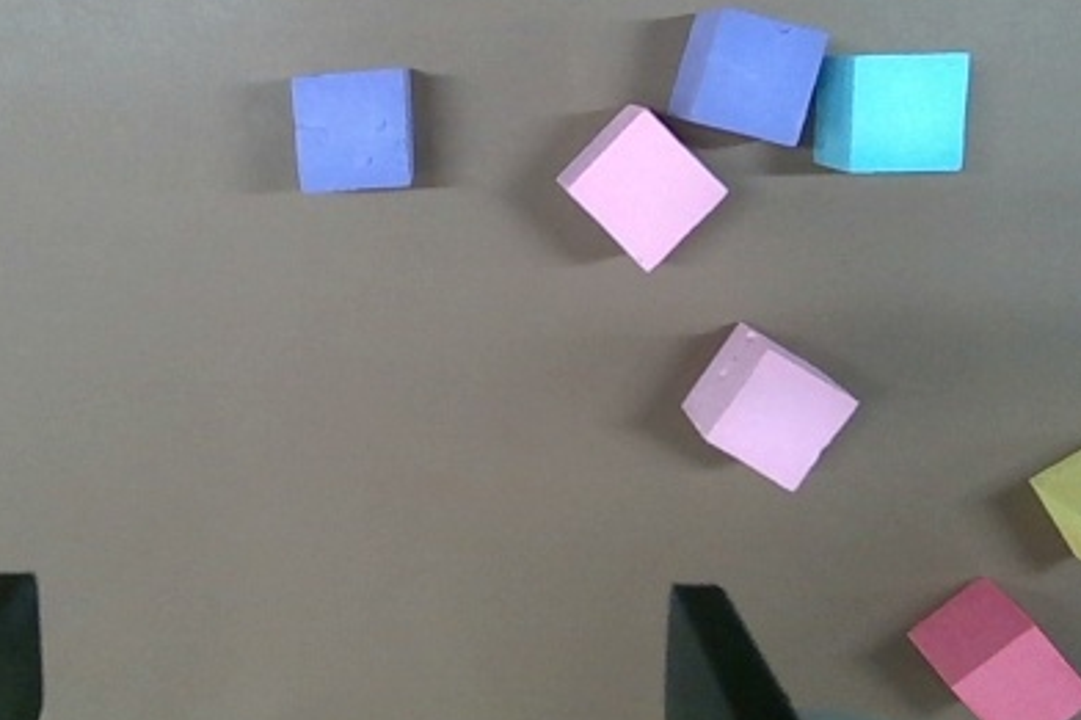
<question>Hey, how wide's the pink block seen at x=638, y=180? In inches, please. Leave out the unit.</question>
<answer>2.7</answer>
